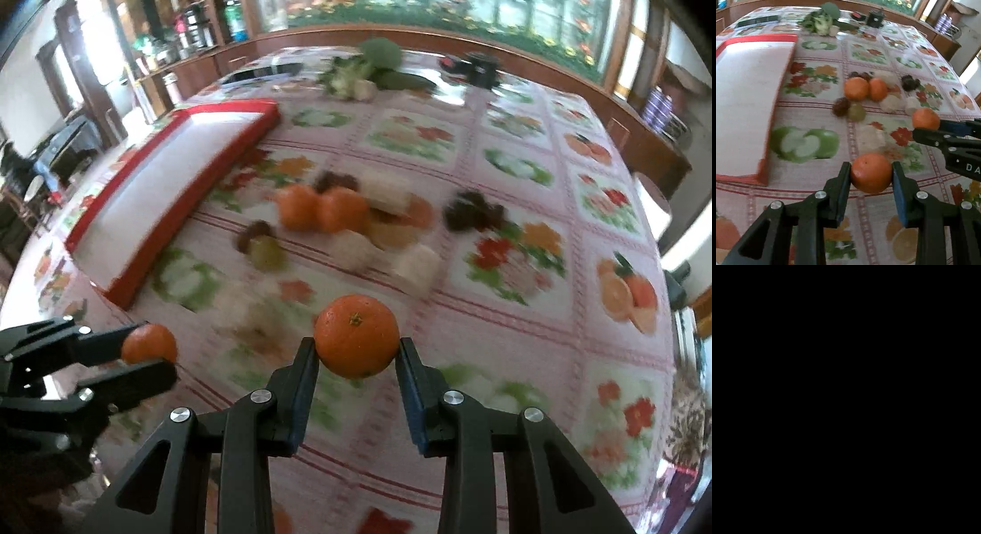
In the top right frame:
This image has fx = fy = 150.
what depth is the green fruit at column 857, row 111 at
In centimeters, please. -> Close to 19.8 cm.
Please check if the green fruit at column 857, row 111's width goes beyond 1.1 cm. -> Yes
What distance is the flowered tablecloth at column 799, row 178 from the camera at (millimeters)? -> Its depth is about 141 mm.
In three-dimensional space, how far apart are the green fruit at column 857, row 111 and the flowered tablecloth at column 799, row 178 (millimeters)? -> Roughly 111 mm in a straight line.
